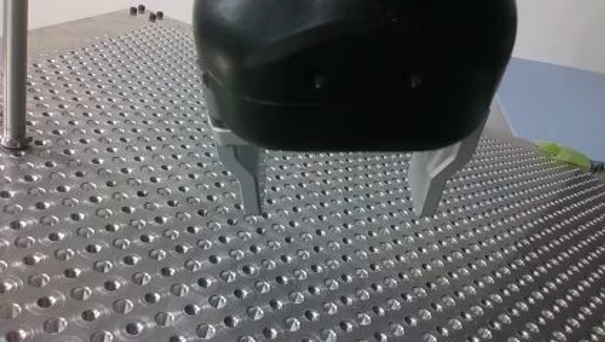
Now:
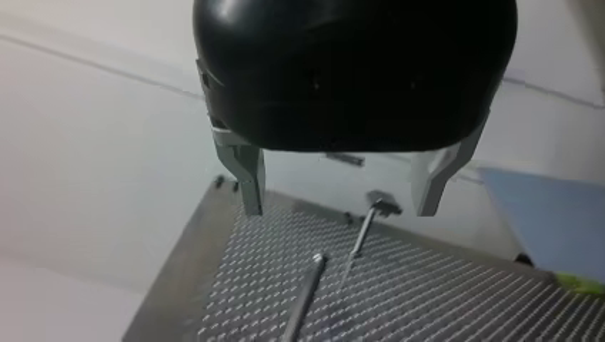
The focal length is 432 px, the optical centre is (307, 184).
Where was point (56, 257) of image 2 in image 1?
hidden
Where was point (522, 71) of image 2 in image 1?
out of view
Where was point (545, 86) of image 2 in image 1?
out of view
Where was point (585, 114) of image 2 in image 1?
out of view
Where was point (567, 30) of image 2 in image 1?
out of view
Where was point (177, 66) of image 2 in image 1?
out of view
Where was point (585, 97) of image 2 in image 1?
out of view
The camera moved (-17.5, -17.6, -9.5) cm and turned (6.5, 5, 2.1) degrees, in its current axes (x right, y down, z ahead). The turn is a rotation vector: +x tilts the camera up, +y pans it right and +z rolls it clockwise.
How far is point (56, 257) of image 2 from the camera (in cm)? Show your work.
In image 1: hidden, so can't triangulate
Estimated depth ≈ 137.0 cm
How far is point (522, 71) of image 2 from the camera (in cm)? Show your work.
In image 1: out of view, so can't triangulate
Estimated depth ≈ 127.1 cm
